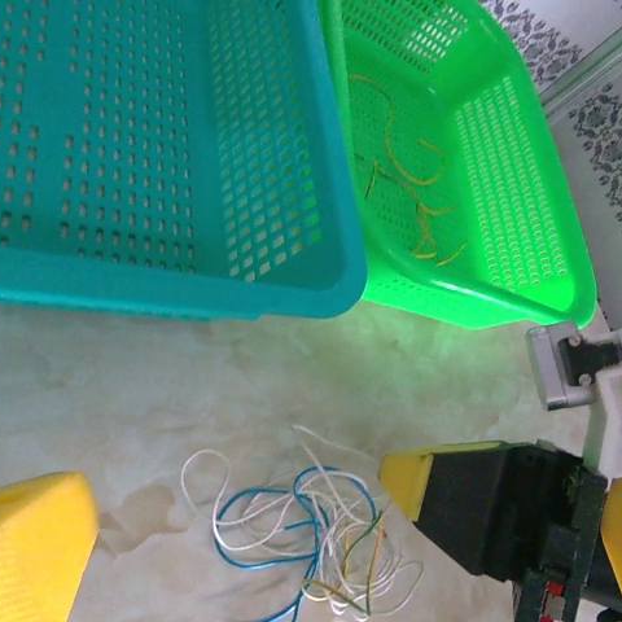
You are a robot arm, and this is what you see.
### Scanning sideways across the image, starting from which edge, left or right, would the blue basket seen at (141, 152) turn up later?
right

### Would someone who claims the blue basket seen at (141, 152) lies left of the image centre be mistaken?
no

